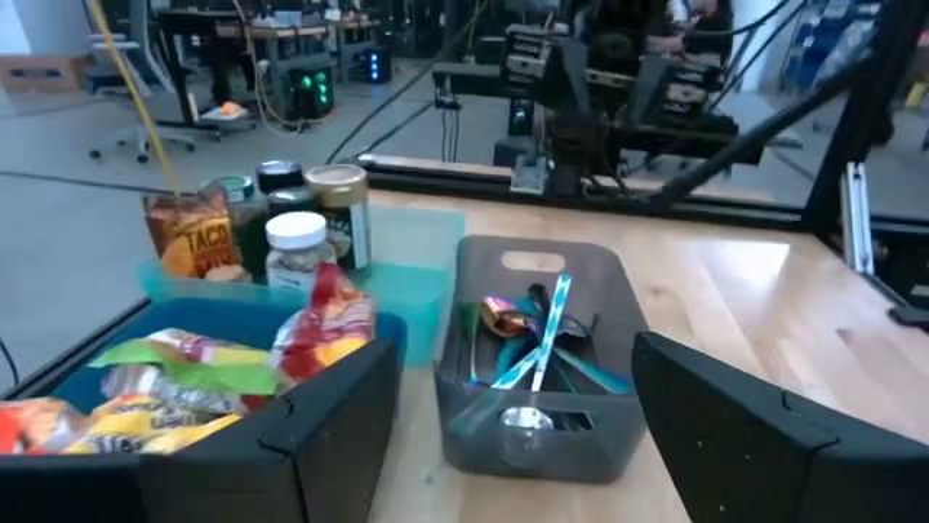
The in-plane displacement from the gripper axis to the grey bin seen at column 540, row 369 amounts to 44 millimeters right and 139 millimeters down.
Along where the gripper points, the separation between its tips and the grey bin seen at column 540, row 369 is 211 millimeters.
